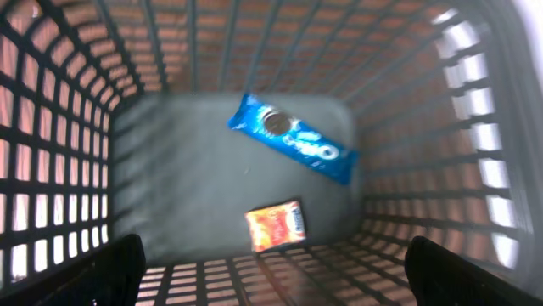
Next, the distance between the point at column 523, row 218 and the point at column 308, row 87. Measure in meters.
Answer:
0.283
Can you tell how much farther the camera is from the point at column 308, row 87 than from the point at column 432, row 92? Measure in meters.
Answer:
0.090
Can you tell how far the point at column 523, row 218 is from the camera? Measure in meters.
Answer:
0.240
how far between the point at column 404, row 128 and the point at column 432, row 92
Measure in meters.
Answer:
0.057
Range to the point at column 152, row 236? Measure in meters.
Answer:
0.354
